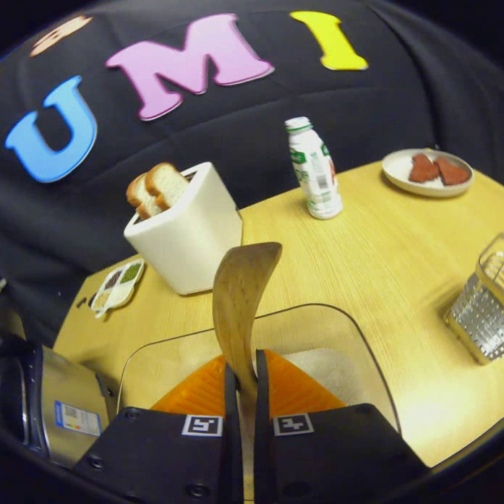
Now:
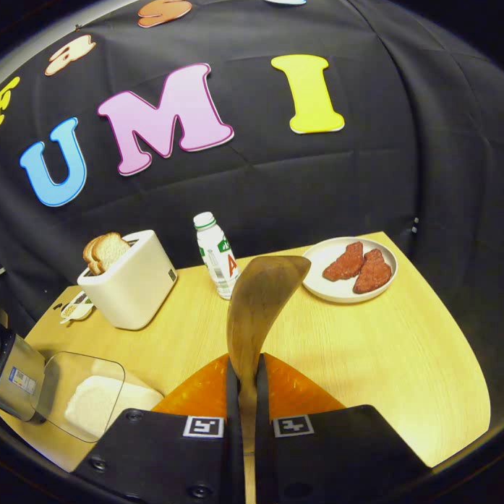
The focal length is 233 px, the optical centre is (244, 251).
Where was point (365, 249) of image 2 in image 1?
[430, 158]
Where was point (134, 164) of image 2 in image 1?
[160, 106]
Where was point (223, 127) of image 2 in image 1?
[261, 62]
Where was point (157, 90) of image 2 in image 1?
[180, 36]
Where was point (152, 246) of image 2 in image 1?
[213, 179]
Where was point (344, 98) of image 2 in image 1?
[361, 46]
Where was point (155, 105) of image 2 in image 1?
[180, 47]
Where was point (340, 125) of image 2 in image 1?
[365, 65]
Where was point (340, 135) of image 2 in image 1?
[366, 73]
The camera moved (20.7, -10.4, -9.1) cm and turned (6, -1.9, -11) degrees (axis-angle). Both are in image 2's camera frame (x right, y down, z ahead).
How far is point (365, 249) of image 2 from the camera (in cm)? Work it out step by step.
In image 1: (430, 158)
Lens distortion: too large to triangulate
Depth by eye ≈ 45.9 cm
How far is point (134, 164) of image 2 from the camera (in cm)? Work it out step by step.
In image 1: (160, 106)
Lens distortion: too large to triangulate
Depth by eye ≈ 59.1 cm
